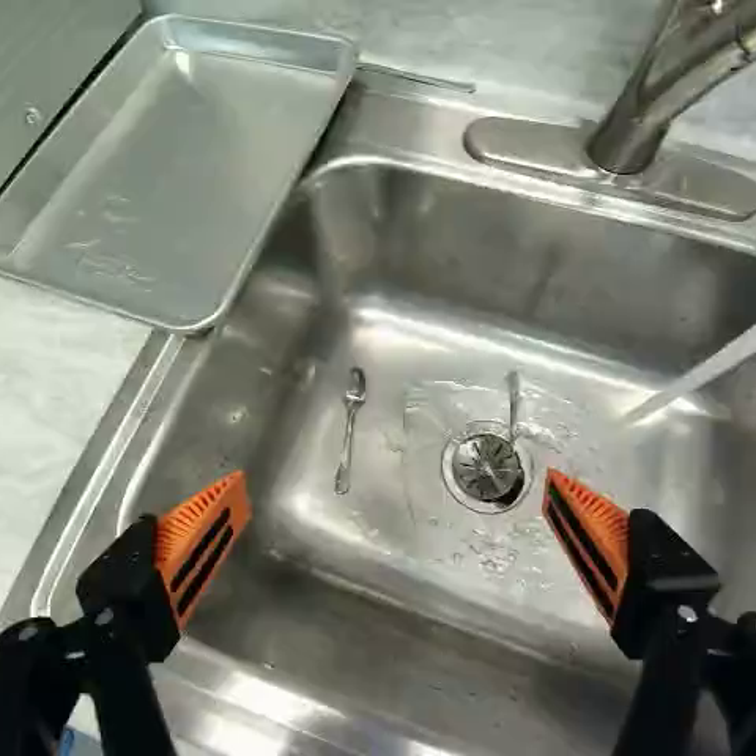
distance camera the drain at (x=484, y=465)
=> Roughly 46.5 cm from the viewpoint.
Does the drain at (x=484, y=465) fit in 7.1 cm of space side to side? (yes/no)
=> no
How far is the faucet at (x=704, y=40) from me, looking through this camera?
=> Roughly 19.9 cm.
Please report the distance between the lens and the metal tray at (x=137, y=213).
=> About 31.7 cm.
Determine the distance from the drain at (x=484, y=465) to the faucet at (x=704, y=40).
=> I'd say 39.6 cm.
